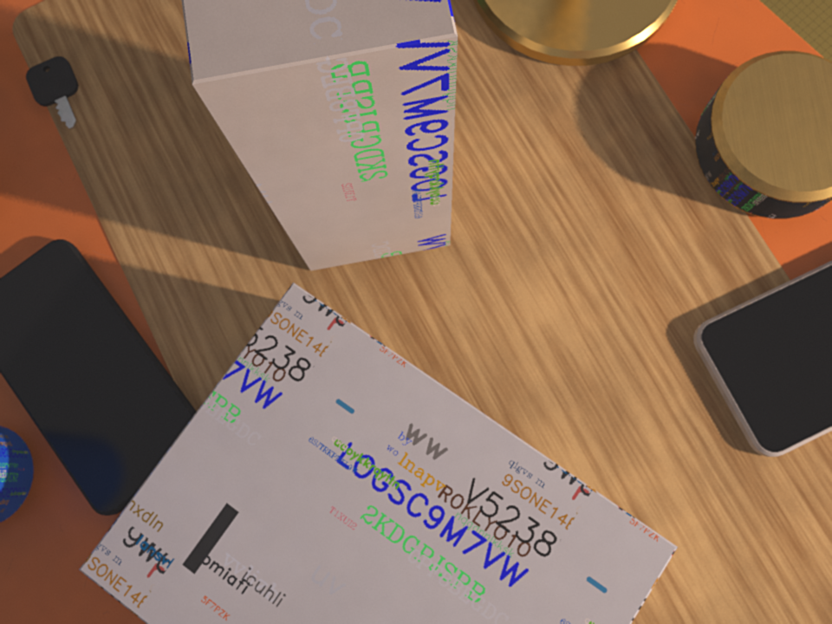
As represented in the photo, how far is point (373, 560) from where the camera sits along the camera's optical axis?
334mm

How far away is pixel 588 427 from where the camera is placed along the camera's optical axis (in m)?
0.400

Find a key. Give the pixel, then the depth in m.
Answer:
(55,87), 0.448 m

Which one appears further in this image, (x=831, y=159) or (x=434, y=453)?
(x=831, y=159)

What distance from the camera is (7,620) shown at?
0.390m

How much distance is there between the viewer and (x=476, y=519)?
33.6 centimetres

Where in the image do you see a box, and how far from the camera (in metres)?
[364,503], 0.339 metres

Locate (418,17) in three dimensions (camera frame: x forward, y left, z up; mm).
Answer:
(223, -1, 86)

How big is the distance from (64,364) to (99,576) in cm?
12.4

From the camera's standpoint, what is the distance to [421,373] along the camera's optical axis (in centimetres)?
35.0

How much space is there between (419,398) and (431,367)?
0.062 m

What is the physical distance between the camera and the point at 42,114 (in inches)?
17.67

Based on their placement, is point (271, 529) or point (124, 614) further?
point (124, 614)

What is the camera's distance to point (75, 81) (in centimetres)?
44.9

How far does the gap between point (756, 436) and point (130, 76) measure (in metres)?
0.401

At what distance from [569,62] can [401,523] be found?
27.2cm

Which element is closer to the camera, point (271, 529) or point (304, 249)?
point (271, 529)

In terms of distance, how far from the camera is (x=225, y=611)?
0.331m

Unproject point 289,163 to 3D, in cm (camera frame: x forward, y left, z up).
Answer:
(28.4, 4.7, 5.5)
